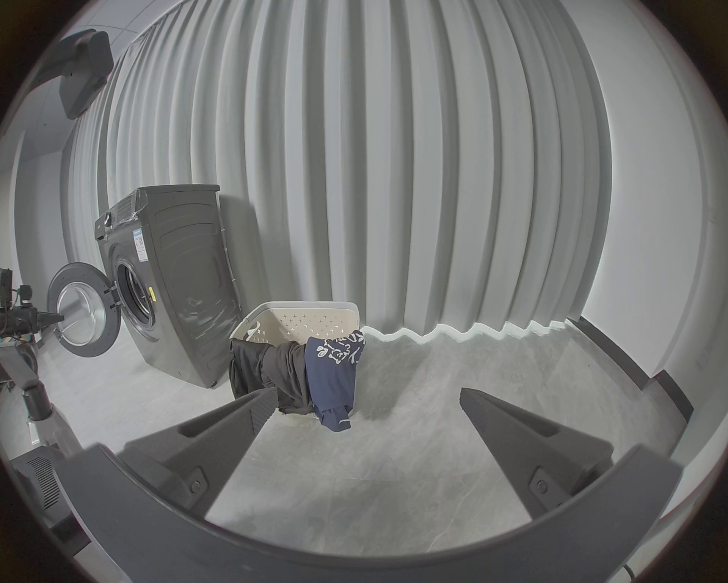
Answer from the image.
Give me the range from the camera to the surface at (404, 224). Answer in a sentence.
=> I'd say 88.8cm.
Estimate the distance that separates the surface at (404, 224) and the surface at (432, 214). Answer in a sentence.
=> It comes to 13.8cm.
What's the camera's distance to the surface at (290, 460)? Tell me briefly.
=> 47.5cm, roughly.
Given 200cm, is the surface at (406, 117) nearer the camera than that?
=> Yes
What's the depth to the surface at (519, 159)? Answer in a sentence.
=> Its depth is about 67.5cm.
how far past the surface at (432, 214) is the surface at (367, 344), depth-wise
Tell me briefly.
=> About 20.2cm.
